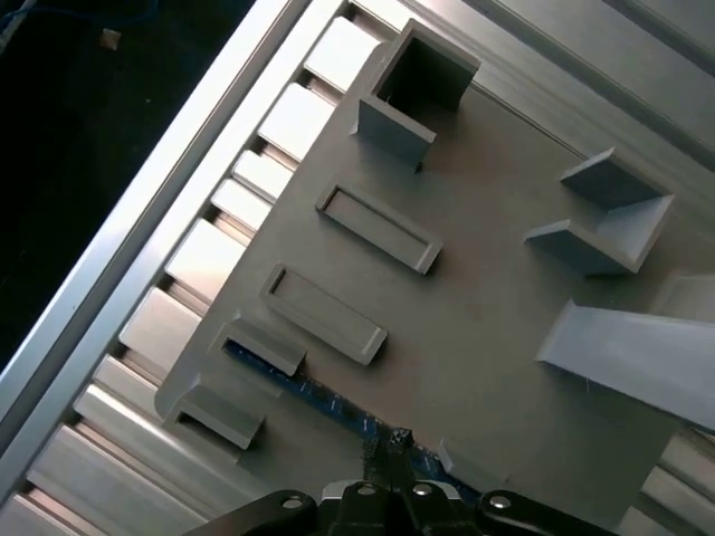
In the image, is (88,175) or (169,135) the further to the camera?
(88,175)

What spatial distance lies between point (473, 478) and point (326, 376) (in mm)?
76

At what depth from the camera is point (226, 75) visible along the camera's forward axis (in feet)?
0.693

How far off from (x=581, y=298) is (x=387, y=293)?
91mm

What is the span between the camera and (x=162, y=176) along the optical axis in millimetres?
210

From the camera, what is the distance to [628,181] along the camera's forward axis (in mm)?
174

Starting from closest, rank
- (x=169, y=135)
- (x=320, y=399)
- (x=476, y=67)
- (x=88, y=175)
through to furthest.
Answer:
1. (x=476, y=67)
2. (x=320, y=399)
3. (x=169, y=135)
4. (x=88, y=175)

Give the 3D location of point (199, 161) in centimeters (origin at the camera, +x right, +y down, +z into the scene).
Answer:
(-7.6, -5.4, 21.3)

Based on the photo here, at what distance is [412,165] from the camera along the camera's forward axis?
203 millimetres

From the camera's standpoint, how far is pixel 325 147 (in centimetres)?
20.6

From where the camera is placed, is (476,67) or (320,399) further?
(320,399)

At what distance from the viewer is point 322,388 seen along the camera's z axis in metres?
0.200

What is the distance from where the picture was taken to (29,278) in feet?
3.369

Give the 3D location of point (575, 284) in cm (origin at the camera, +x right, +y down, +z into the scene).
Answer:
(10.3, 0.5, 20.6)

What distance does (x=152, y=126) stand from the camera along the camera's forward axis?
1035 mm

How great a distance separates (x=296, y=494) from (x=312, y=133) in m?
0.160

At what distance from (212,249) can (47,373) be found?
99mm

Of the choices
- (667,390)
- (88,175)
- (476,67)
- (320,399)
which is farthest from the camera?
(88,175)

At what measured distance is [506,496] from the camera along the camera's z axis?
104mm

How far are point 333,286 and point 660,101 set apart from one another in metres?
0.184

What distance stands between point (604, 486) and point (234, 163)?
9.23 inches

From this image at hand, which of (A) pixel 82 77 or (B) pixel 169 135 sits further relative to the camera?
(A) pixel 82 77

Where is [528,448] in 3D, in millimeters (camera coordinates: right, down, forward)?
(81, 82, 206)
